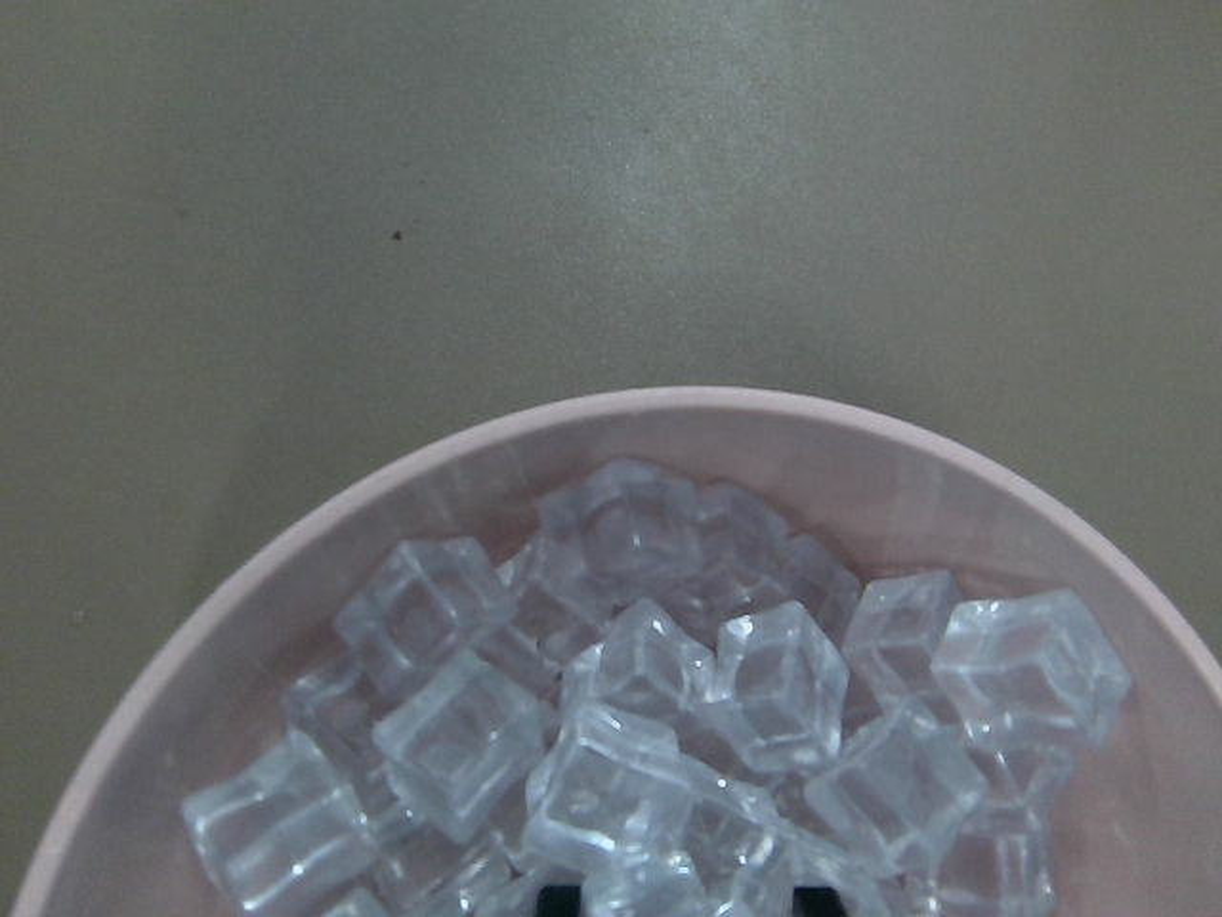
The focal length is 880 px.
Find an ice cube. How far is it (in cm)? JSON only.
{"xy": [1028, 669], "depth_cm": 15.0}
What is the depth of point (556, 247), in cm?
24.3
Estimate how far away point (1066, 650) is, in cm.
15.2
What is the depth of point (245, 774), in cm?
15.4
